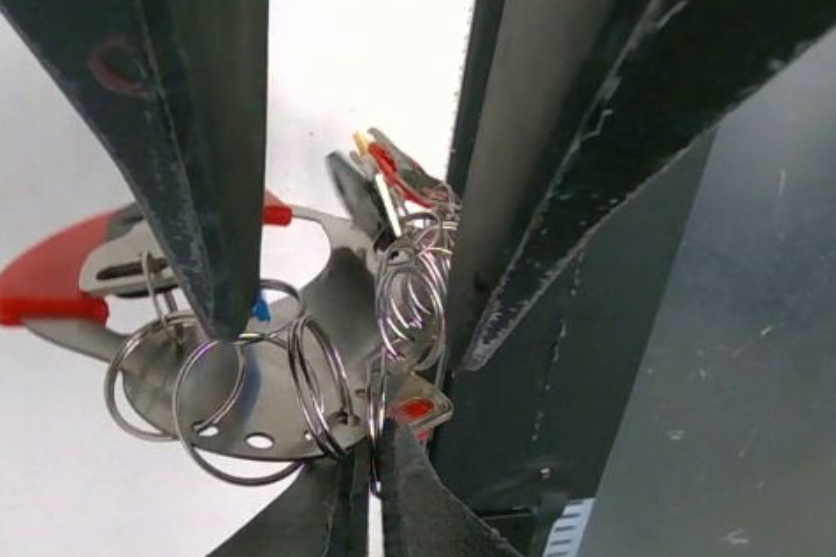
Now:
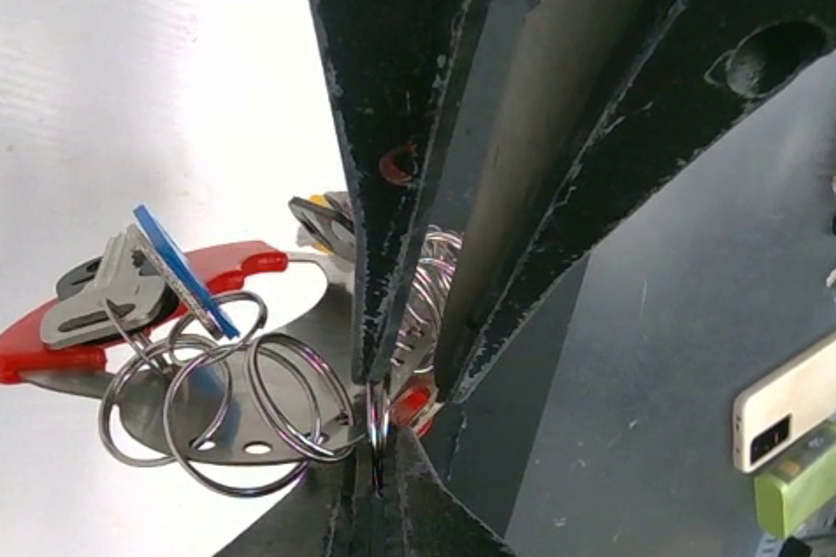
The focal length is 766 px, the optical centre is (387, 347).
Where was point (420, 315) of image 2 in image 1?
moved
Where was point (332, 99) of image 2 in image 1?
moved
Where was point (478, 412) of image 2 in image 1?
[579, 319]
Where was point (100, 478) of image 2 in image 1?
hidden
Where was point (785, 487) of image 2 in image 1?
out of view
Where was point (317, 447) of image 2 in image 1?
moved
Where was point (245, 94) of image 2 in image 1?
out of view
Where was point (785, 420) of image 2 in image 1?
out of view
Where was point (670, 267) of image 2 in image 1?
[816, 154]
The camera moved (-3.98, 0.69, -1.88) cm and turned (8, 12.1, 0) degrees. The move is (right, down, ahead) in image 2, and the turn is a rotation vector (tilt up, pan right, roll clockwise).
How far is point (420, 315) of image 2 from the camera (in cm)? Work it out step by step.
Match in image 1: it moved, so can't triangulate
Estimated depth ≈ 13.4 cm
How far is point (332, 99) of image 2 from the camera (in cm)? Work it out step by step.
Match in image 1: it moved, so can't triangulate
Estimated depth ≈ 8.3 cm
